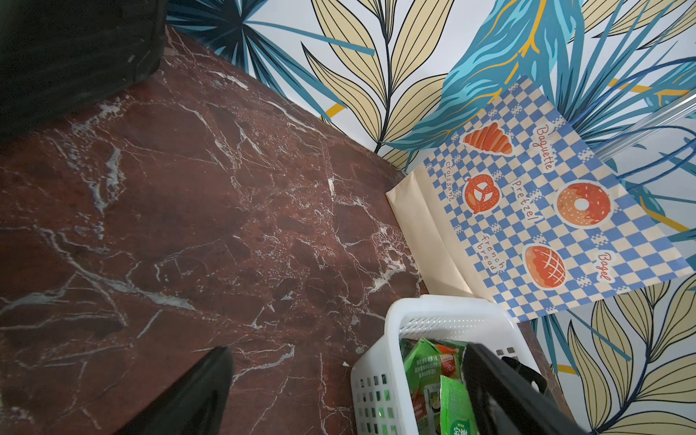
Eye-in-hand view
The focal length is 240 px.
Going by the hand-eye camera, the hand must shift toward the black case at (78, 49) up.
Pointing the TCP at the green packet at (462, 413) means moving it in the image down.
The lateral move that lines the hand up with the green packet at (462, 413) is 96 mm to the right.
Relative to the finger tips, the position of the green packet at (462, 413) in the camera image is lower.
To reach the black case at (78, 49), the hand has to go left.
